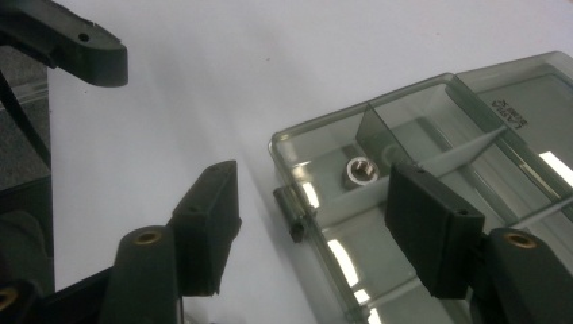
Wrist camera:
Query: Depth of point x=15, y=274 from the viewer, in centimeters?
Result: 22.7 cm
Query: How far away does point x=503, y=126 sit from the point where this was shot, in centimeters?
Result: 16.7 cm
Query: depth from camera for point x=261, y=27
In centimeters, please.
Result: 27.2 cm
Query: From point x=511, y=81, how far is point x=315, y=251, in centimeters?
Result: 20.3 cm
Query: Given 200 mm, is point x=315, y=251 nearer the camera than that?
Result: Yep
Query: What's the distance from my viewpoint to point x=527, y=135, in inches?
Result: 8.3 in
